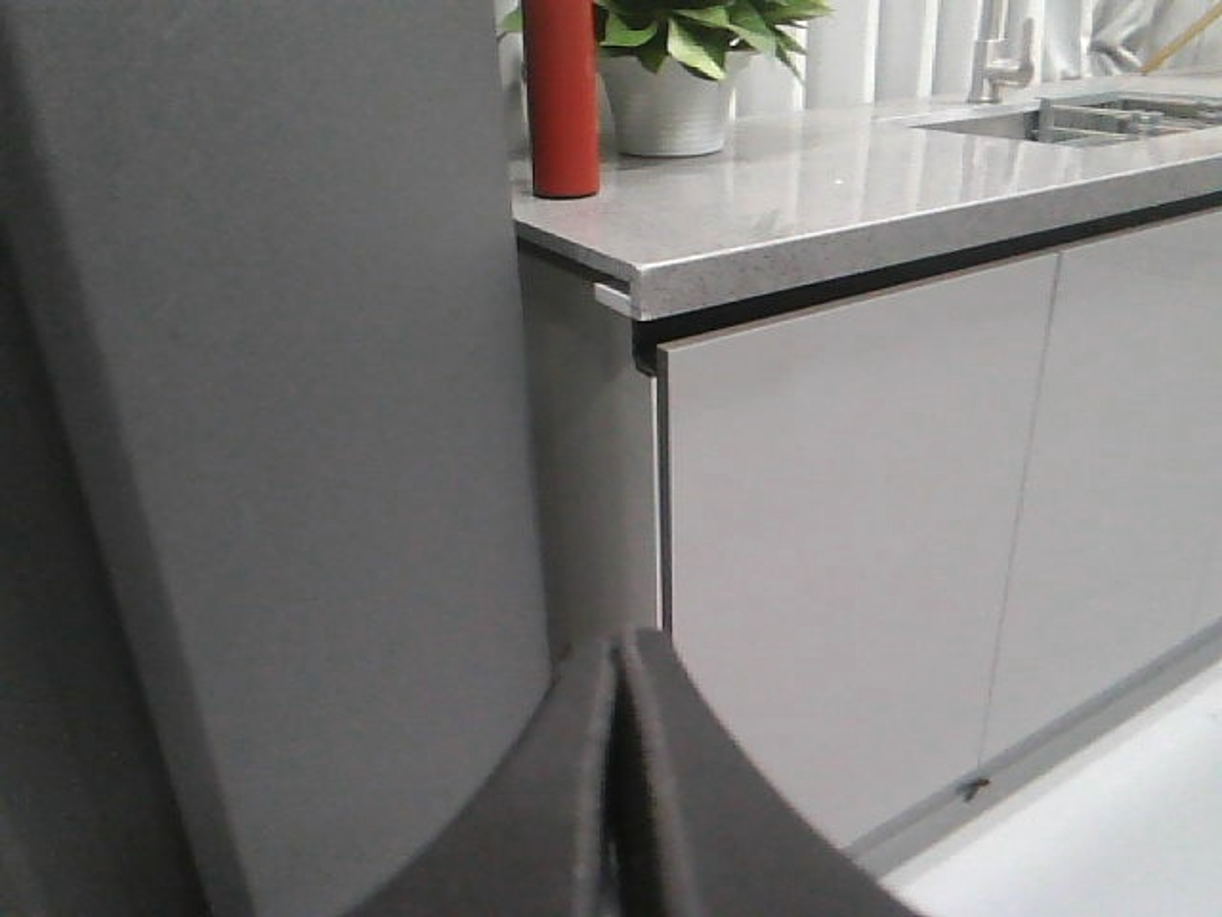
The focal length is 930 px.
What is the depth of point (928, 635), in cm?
108.2
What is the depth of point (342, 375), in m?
0.56
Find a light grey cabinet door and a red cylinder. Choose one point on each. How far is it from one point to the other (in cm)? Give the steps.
Light grey cabinet door: at (841, 533), depth ≈ 92.3 cm
Red cylinder: at (562, 96), depth ≈ 91.0 cm
Difference in the image plane ≈ 50.6 cm
Depth difference = 92.3 - 91.0 = 1.3 cm
Total distance = √(difference in the image plane² + depth difference²) = √(50.6² + 1.3²) = 50.6 cm
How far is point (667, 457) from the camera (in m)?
0.78
